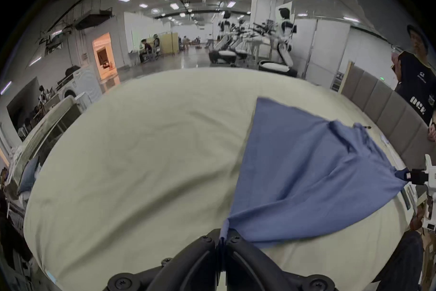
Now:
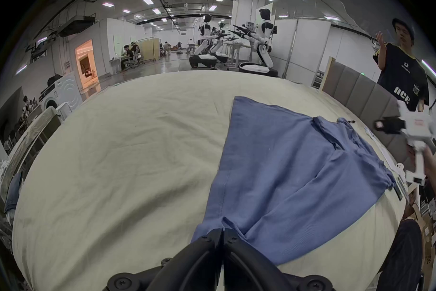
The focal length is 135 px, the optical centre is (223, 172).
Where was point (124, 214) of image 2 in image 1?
[155, 195]
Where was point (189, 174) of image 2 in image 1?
[216, 163]
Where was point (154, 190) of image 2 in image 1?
[185, 176]
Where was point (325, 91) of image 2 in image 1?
[343, 94]
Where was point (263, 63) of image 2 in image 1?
[282, 62]
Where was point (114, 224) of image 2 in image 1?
[145, 203]
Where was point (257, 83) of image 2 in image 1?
[278, 83]
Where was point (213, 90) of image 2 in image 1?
[236, 89]
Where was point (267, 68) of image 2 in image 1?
[287, 67]
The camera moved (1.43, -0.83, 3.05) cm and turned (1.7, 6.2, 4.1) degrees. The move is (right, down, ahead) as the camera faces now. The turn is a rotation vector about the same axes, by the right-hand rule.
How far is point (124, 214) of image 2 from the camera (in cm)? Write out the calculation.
In image 1: (155, 195)
Lens distortion: too large to triangulate
Estimated depth ≈ 15.0 cm
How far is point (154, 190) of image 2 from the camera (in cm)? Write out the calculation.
In image 1: (185, 176)
Lens distortion: too large to triangulate
Estimated depth ≈ 17.9 cm
